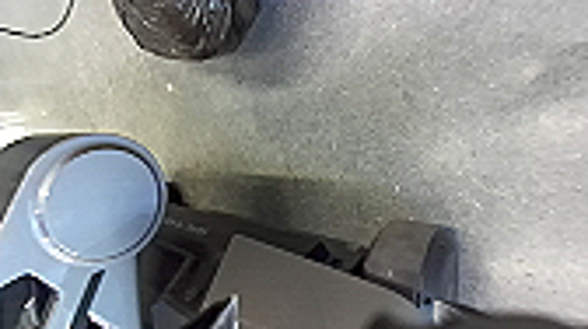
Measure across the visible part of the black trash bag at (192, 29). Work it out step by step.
Actual size ≈ 16.5 cm
Edge pixels: (127, 29), (246, 29)
Apparent size = 246 - 127 = 119 px
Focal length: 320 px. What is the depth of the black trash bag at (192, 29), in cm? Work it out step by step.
Depth = focal length × actual size / apparent size = 320 × 16.5 / 119 = 44.4 cm
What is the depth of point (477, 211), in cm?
35.1
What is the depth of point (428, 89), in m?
0.350
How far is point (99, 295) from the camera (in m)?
0.296
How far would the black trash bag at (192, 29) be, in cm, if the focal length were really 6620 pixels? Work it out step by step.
Depth = focal length × actual size / apparent size = 6620 × 16.5 / 119 = 917.9 cm
